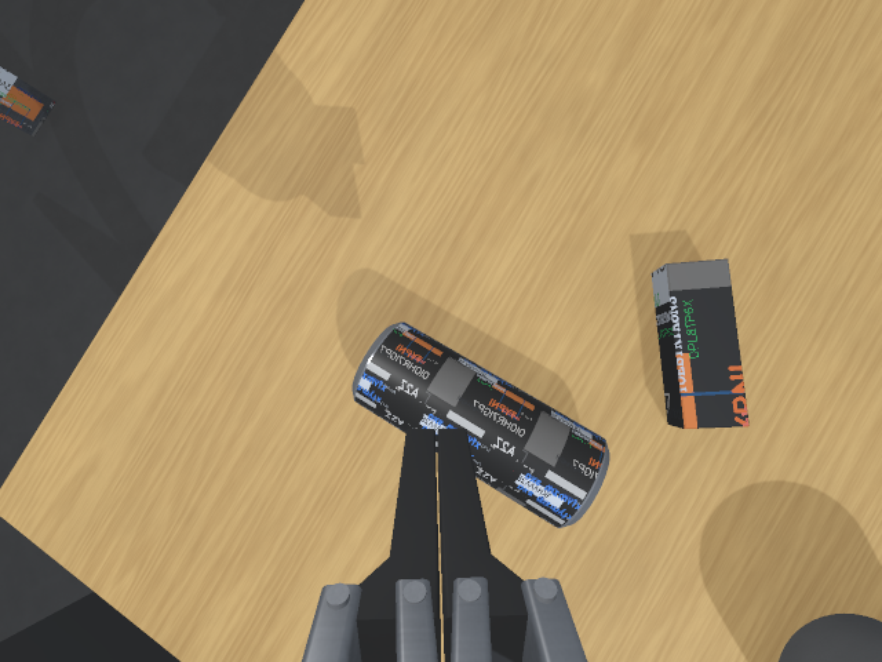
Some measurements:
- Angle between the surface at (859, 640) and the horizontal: 86°
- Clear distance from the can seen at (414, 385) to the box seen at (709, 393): 4.2 cm
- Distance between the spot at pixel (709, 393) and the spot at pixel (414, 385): 15.6 cm
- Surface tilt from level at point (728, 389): 0°
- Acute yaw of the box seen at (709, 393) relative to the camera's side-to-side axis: 87°
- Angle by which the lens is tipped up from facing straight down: 9°
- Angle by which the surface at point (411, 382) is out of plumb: 87°
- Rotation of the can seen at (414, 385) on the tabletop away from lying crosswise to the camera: 30°
